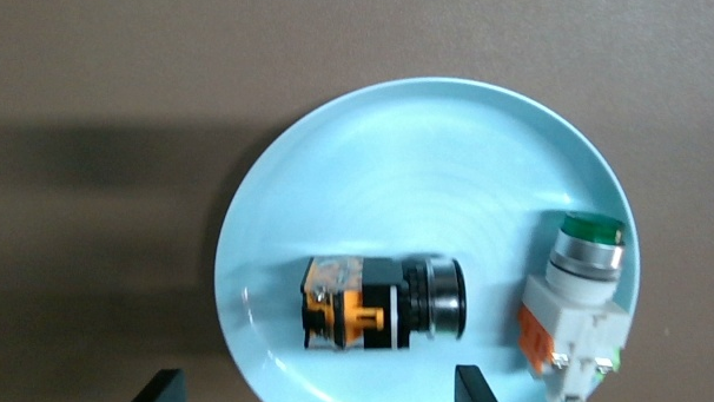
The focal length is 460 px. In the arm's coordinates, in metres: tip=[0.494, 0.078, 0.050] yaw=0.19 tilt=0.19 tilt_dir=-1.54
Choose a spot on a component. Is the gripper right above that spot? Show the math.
Component: pixel (367, 302)
Spot straight below the gripper: (327, 341)
Gap right in the picture ≈ 0.017 m
Gap up in the picture ≈ 0.017 m
Picture right, in the arm's axes = (cos(yaw), sin(yaw)) = (cos(0.19), sin(0.19)) = (0.982, 0.189)
Picture up, in the arm's axes = (-sin(yaw), cos(yaw)) = (-0.189, 0.982)
Move = gap right × picture right + gap up × picture up = 0.017 × (0.982, 0.189) + 0.017 × (-0.189, 0.982) = (0.013, 0.020) m
Target = tip + move = (0.494, 0.078) + (0.013, 0.020) = (0.507, 0.098) m
Length of the move = √(0.013² + 0.020²) = 0.024 m
Lined up (within 0.02 m)? 0.024 ≥ 0.02, so no
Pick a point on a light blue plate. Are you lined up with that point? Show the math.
Light blue plate: pixel (458, 169)
Spot straight below the gripper: (327, 341)
Gap right in the picture ≈ 0.058 m
Gap up in the picture ≈ 0.063 m
Picture right, in the arm's axes = (cos(yaw), sin(yaw)) = (cos(0.19), sin(0.19)) = (0.982, 0.189)
Picture up, in the arm's axes = (-sin(yaw), cos(yaw)) = (-0.189, 0.982)
Move = gap right × picture right + gap up × picture up = 0.058 × (0.982, 0.189) + 0.063 × (-0.189, 0.982) = (0.045, 0.073) m
Target = tip + move = (0.494, 0.078) + (0.045, 0.073) = (0.539, 0.151) m
Length of the move = √(0.045² + 0.073²) = 0.086 m
Lined up (within 0.02 m)? 0.086 ≥ 0.02, so no
